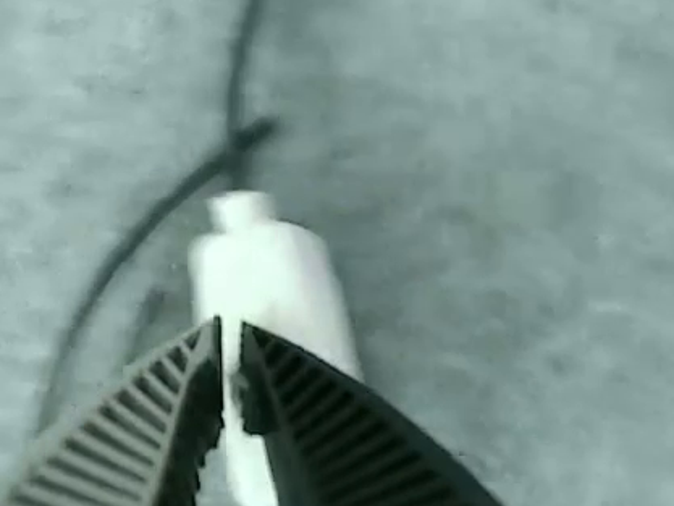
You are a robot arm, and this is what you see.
Operator: what depth is the surface at x=665, y=28 at
Give it in cm. Return JSON.
Robot: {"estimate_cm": 14.1}
Operator: Tell me how far into the scene the surface at x=516, y=118 sits, measured from the camera. Give it in cm. Return JSON.
Robot: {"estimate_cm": 14.3}
Operator: Estimate depth: the surface at x=130, y=346. Give it in cm. Return JSON.
Robot: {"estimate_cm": 15.2}
Operator: distance camera the surface at x=183, y=374
Give it in cm. Return JSON.
Robot: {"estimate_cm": 10.5}
